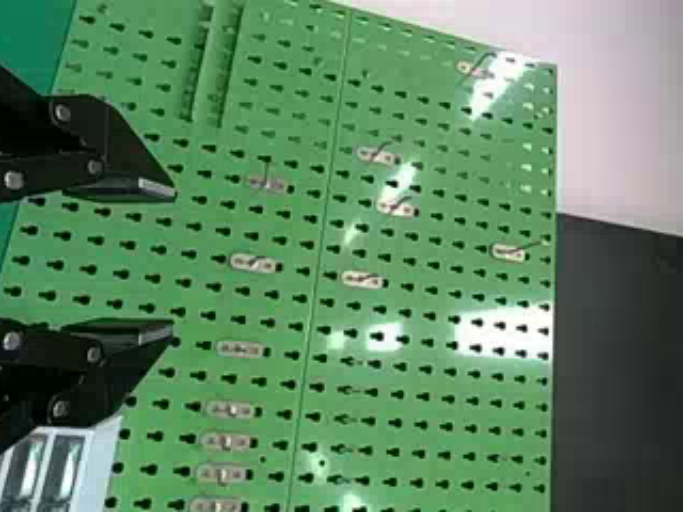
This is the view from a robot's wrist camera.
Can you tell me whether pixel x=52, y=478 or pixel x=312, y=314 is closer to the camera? pixel x=52, y=478
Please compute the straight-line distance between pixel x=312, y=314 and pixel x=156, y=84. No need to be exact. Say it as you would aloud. fifty-one centimetres
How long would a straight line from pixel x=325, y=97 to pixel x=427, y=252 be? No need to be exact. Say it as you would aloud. thirty-seven centimetres
